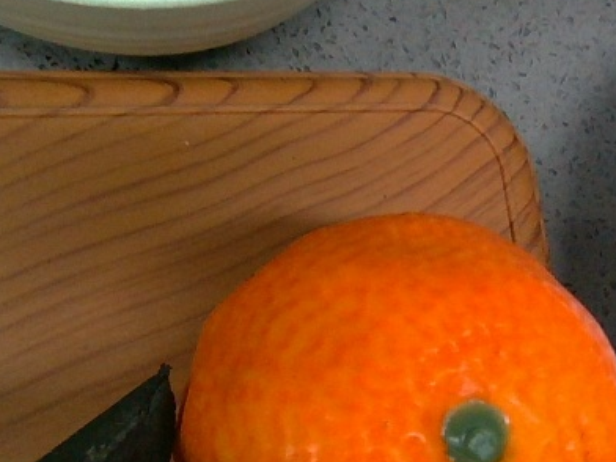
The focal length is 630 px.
What's the spacing between the jaw tips and the round bright orange fruit at column 407, row 436? Answer in cm. Roughly is fine. Write numbers in words. Answer: three centimetres
